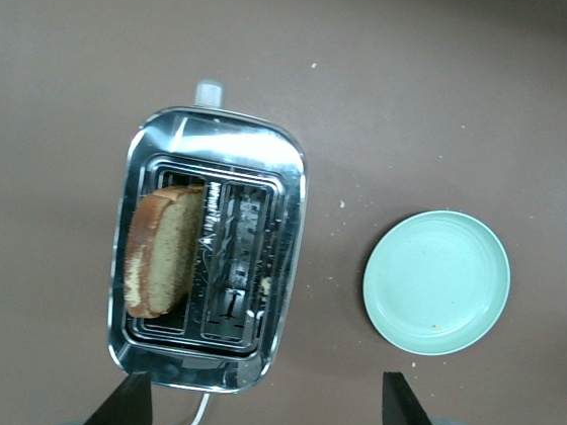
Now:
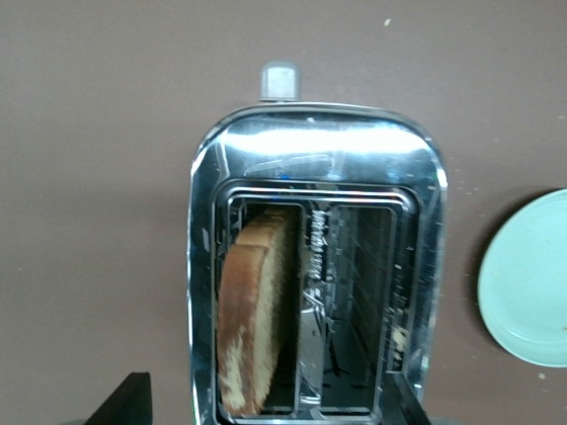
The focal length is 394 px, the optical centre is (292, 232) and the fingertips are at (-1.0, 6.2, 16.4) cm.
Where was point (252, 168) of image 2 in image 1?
[173, 147]
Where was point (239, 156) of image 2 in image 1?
[166, 137]
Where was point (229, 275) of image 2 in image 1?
[141, 210]
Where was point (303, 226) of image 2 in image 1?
[204, 192]
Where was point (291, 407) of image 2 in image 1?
[182, 328]
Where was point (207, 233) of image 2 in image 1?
[136, 187]
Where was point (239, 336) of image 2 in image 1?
[140, 250]
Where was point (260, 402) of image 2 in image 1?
[154, 309]
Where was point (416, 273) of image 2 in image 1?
[279, 237]
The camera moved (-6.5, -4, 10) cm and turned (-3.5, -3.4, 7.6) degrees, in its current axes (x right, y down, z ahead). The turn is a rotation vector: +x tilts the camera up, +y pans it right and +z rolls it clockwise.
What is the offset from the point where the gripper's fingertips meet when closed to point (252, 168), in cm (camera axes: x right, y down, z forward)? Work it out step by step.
Same point in image 1: (173, 147)
Lens distortion: small
Without the rotation = (173, 147) rotated by (3.5, 3.4, -7.6) degrees = (185, 138)
Shift in x = 185 - 252 = -67 px
Pixels from centre = 185 - 292 = -107 px
Depth = (focal length * move right - pixels from centre * move ahead) / shift = (394 * (-6.5) - (-107) * 10) / (-67) = (-2561 - (-1070)) / (-67) = -1491 / (-67) = 22.3 cm
Right of the camera = (x - centre x) * depth / focal length = (252 - 292) * 22.3 / 394 = -2.3 cm
Down from the camera = (y - centre y) * depth / focal length = (168 - 232) * 22.3 / 394 = -3.6 cm
From the fingertips = (right, down, depth) - fingertips = (-2.3, -3.6, 22.3) - (-1.0, 6.2, 16.4) = (-1.3, -9.8, 5.9) cm
Would closing now pinch that exact spot? no
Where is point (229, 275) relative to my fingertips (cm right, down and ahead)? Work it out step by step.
Same point in image 1: (141, 210)
Lens distortion: small
Without the rotation = (141, 210) rotated by (3.5, 3.4, -7.6) degrees = (164, 205)
Shift in y = 205 - 275 = -70 px
Pixels from centre = 205 - 232 = -27 px
Depth = (focal length * move down - pixels from centre * move ahead) / shift = (394 * (-4) - (-27) * 10) / (-70) = (-1576 - (-270)) / (-70) = -1306 / (-70) = 18.7 cm
Right of the camera = (x - centre x) * depth / focal length = (229 - 292) * 18.7 / 394 = -3.0 cm
Down from the camera = (y - centre y) * depth / focal length = (275 - 232) * 18.7 / 394 = 2.0 cm
From the fingertips = (right, down, depth) - fingertips = (-3.0, 2.0, 18.7) - (-1.0, 6.2, 16.4) = (-2.0, -4.2, 2.3) cm
Would closing now pinch that exact spot? no
